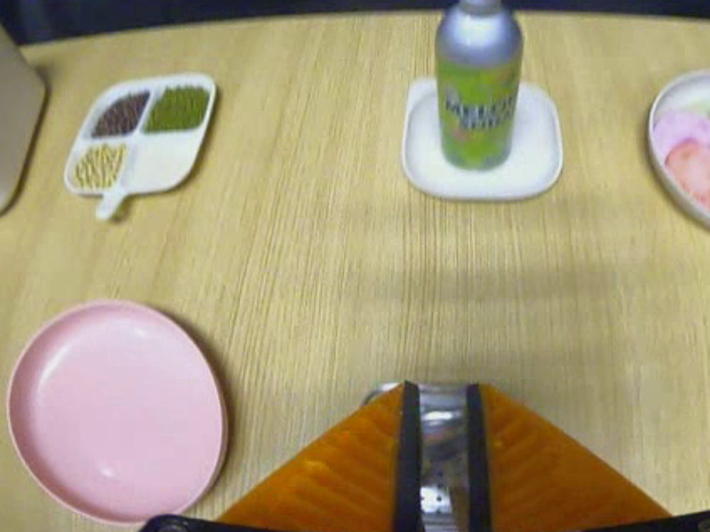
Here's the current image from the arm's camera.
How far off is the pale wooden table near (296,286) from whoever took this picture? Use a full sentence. In camera coordinates, the pale wooden table near (296,286) has a depth of 44 cm.
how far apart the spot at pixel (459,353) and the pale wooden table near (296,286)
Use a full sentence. The pale wooden table near (296,286) lies at a distance from the spot at pixel (459,353) of about 14 cm.
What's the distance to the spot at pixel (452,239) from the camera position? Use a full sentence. The range from the camera to the spot at pixel (452,239) is 43 cm.
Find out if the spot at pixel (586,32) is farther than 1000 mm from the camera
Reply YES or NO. NO
